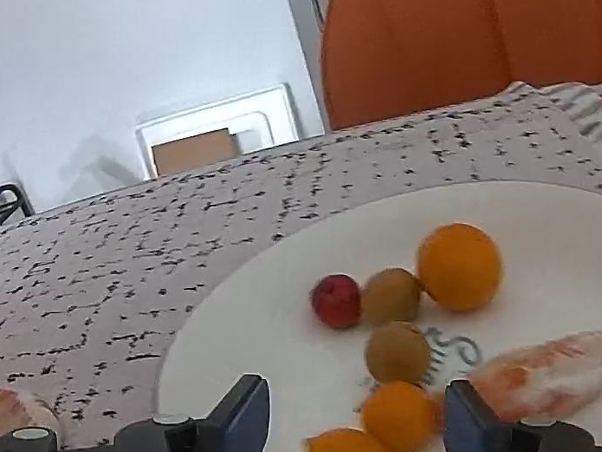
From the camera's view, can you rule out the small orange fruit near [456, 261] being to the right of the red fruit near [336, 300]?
no

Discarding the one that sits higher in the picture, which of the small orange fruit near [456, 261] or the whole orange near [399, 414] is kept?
the whole orange

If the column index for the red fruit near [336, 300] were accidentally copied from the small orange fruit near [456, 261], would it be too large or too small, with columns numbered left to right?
too large

